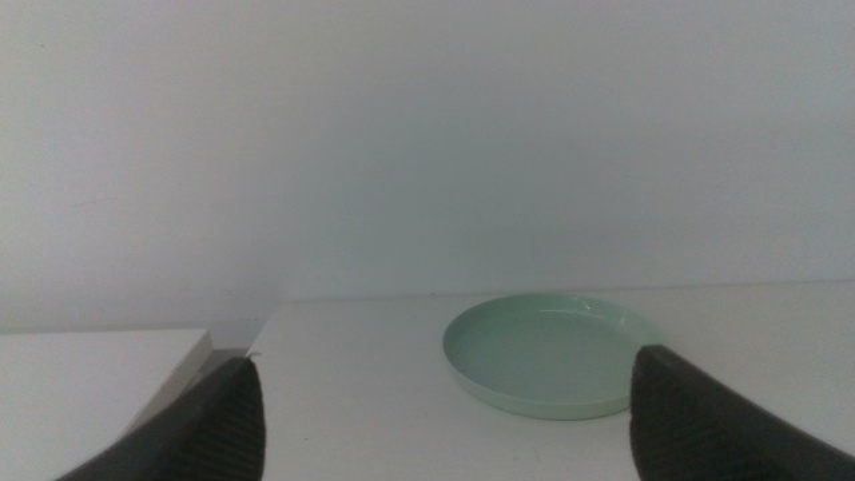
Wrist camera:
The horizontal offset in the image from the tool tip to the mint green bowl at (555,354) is 10cm to the right.
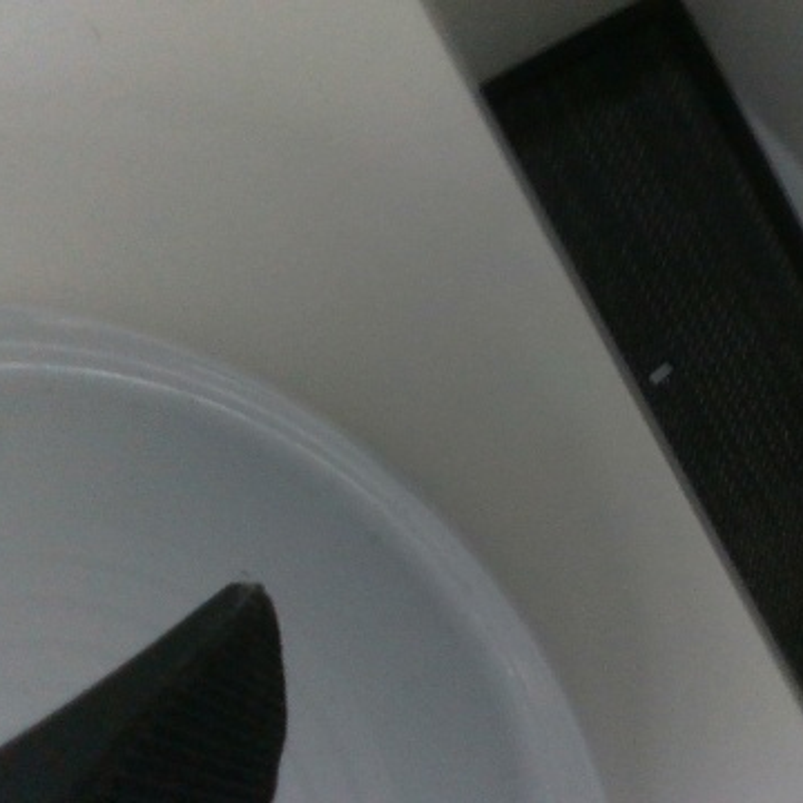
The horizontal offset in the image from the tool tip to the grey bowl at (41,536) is 9cm to the left.
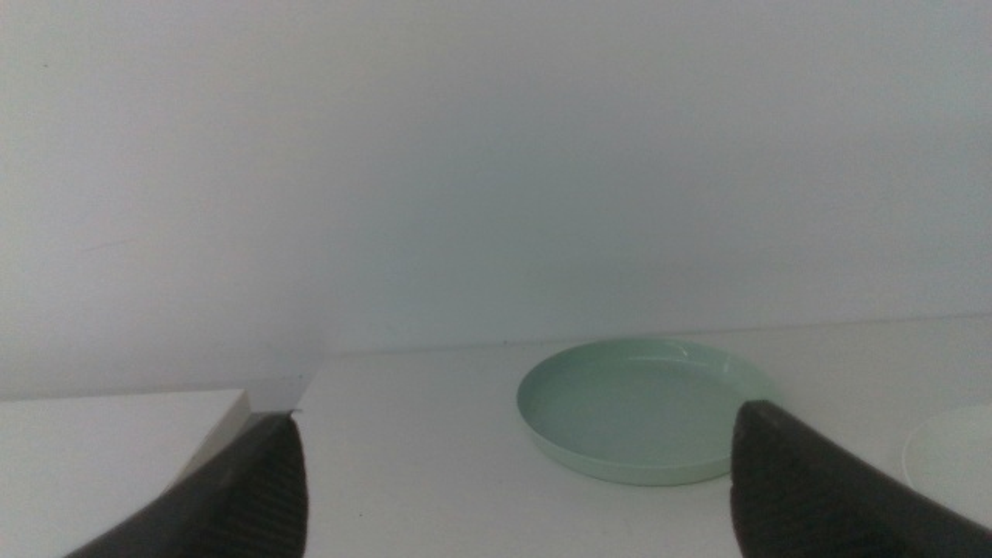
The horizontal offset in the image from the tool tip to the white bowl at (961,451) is 28cm to the right.
